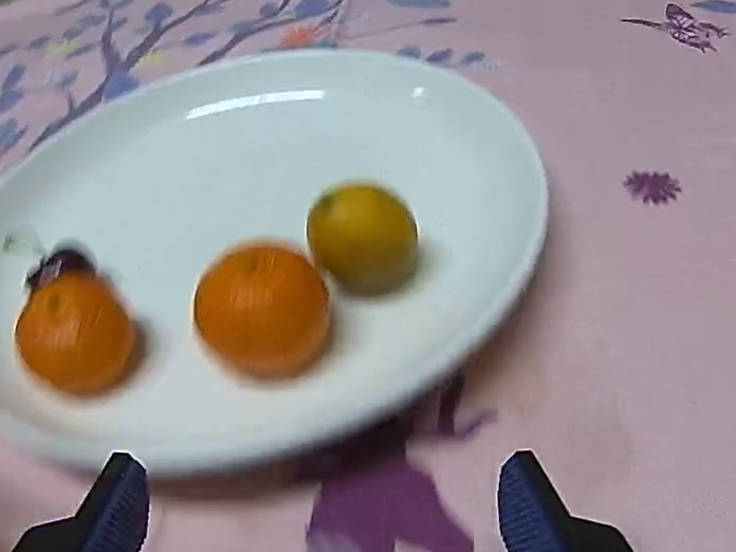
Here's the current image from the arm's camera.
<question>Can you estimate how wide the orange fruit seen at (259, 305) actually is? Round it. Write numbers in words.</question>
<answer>Four centimetres</answer>
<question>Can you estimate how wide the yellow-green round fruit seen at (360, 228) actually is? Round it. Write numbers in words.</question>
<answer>Four centimetres</answer>
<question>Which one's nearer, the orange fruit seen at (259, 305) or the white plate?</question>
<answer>The orange fruit</answer>
